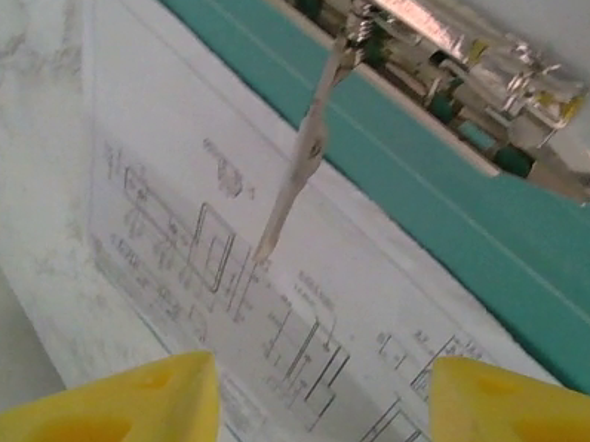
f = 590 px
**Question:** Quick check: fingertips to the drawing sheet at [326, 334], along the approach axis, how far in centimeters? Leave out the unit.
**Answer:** 9.9

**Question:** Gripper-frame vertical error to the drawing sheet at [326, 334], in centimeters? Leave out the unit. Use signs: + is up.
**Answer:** -7.8

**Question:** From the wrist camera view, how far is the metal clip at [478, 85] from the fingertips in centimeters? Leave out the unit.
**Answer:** 7.3

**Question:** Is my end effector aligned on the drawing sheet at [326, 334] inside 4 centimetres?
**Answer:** Nope

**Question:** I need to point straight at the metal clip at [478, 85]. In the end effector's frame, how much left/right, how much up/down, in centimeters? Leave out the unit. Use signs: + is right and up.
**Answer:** [3.4, 3.2]

